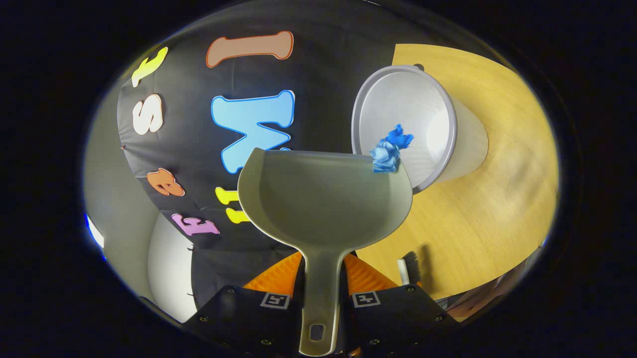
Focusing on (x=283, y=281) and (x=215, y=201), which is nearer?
(x=283, y=281)

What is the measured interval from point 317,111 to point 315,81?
12.8cm

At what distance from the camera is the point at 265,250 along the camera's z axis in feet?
3.281

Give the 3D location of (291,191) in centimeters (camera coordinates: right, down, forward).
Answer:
(-3.1, 1.0, 17.4)

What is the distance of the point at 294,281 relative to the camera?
0.284 feet

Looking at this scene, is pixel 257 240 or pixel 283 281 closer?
pixel 283 281

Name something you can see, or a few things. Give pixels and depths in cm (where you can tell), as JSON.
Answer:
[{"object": "paper wad", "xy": [388, 148]}, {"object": "tilted dustpan", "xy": [323, 198], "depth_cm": 17.0}, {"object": "garbage bin", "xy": [403, 124], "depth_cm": 22.3}]

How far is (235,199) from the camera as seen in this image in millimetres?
671

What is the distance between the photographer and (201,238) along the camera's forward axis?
0.790 m

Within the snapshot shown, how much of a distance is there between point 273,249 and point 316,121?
98.4cm

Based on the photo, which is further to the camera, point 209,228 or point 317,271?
point 209,228

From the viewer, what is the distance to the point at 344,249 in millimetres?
121

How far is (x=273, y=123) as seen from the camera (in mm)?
516

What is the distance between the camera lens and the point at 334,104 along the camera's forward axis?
511 millimetres

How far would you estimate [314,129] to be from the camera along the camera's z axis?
562 mm

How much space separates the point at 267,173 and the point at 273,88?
1.433ft

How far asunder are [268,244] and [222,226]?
13.64 inches

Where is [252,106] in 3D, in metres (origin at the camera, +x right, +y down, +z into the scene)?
(-0.232, -0.301, 0.456)
